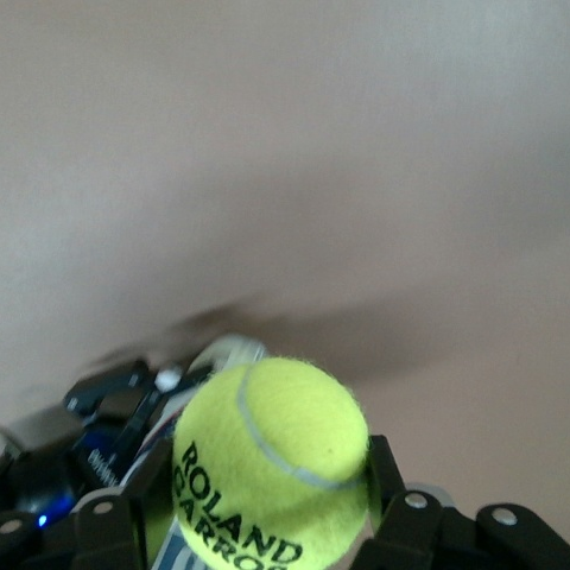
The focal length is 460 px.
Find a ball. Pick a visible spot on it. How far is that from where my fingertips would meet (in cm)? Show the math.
Where the fingertips would meet: pixel (271, 454), depth: about 16.4 cm
Ball: pixel (273, 464), depth: about 12.5 cm
Ahead = object depth - fingertip depth = 12.5 - 16.4 = -3.9 cm
Right of the fingertips: about 0.3 cm
Down from the fingertips: about -1.1 cm
Distance = sqrt(ahead^2 + right^2 + down^2) = sqrt((-3.9)^2 + 0.3^2 + (-1.1)^2) = 4.1 cm
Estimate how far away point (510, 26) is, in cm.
31.2
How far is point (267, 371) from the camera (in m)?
0.145
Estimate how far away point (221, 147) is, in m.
0.356
